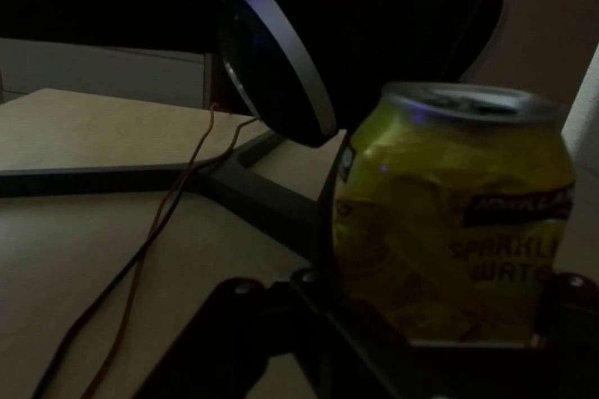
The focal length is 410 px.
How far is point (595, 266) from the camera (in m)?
0.374
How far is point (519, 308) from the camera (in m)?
0.127
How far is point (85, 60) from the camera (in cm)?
128.1
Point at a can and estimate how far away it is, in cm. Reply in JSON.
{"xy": [455, 187], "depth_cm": 10.8}
